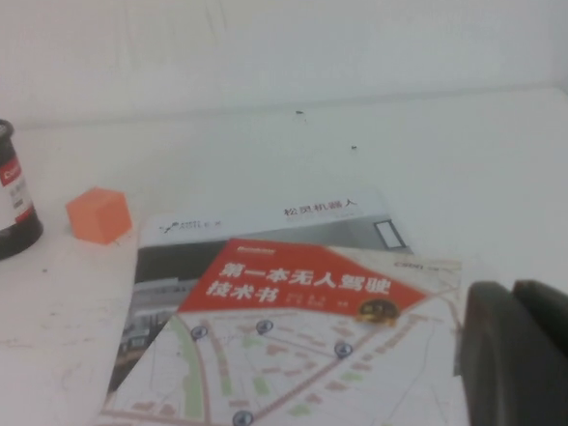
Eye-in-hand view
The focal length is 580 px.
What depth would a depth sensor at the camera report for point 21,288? 16.9 inches from the camera.
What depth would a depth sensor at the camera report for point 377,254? 15.6 inches from the camera.
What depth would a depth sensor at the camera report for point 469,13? 26.5 inches from the camera.
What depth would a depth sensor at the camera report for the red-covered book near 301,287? 14.7 inches from the camera.
